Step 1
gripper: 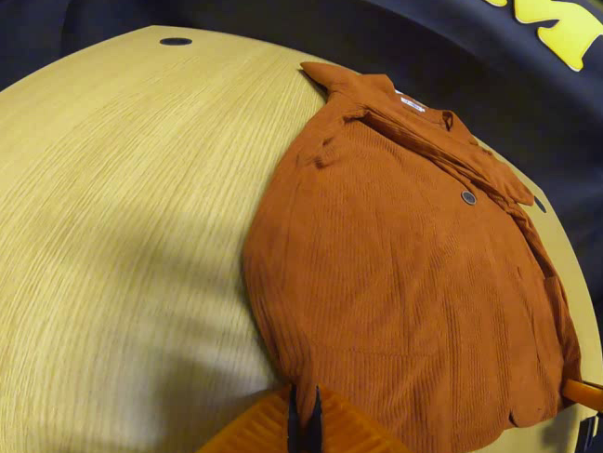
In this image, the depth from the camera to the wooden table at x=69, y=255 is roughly 5.0 inches.
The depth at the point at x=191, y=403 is 4.2 inches.
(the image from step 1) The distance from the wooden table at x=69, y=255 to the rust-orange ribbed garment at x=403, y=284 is 8.4 inches.
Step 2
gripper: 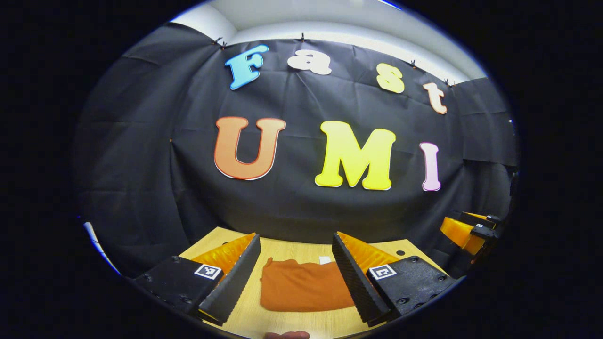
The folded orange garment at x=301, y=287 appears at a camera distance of 13.6 inches.
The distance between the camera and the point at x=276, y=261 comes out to 19.0 inches.
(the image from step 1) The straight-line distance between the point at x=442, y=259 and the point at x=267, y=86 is 11.8 inches.
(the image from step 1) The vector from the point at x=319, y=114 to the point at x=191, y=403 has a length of 11.9 inches.
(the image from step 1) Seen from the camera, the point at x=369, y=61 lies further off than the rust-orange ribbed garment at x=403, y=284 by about 11.4 inches.
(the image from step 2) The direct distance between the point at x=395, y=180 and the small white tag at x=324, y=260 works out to 19.3 inches.
